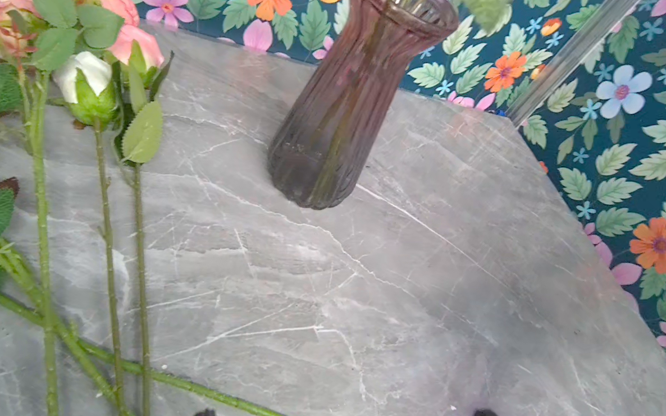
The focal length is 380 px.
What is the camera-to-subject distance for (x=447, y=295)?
1.422 feet

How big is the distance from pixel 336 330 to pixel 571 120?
71.7 centimetres

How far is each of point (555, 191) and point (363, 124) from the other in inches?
22.03

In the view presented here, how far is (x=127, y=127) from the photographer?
0.34 m

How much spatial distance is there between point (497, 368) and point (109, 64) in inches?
18.99

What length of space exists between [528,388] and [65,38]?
1.779 ft

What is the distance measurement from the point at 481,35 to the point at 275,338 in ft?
2.05

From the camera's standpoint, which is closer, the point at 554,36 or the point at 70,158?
the point at 70,158

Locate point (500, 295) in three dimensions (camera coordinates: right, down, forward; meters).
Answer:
(0.218, 0.106, 0.474)

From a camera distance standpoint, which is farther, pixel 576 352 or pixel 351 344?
pixel 576 352

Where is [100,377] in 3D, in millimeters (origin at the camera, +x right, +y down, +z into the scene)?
(-152, 104, 252)

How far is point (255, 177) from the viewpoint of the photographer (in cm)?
41.4

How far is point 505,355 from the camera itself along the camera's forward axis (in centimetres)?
41.7

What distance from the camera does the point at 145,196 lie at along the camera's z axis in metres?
0.35

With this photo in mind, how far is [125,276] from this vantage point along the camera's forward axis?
299 mm

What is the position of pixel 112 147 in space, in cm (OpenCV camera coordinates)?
(-19.4, -5.0, 34.5)

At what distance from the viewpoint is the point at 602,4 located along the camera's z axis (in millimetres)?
689

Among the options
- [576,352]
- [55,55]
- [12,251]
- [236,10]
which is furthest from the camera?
[236,10]

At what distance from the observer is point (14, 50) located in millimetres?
316

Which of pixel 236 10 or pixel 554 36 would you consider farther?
pixel 554 36

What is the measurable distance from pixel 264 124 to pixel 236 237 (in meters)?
0.16

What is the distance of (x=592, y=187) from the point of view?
2.424 ft

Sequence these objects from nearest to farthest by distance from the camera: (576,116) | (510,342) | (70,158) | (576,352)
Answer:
1. (70,158)
2. (510,342)
3. (576,352)
4. (576,116)
